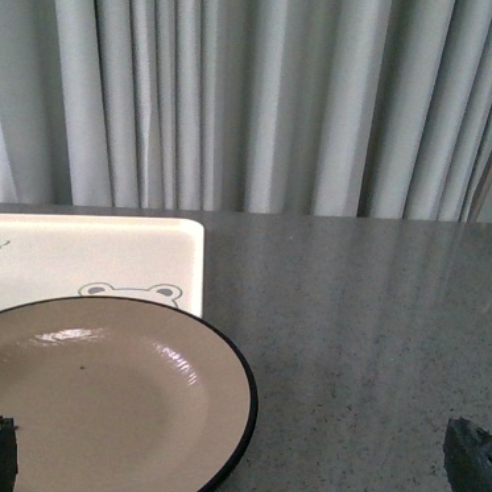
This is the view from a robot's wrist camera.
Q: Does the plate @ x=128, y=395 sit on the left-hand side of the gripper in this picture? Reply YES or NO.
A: YES
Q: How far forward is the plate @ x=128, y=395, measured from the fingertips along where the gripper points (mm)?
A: 195
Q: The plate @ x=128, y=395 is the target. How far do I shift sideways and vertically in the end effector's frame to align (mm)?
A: left by 40, then down by 148
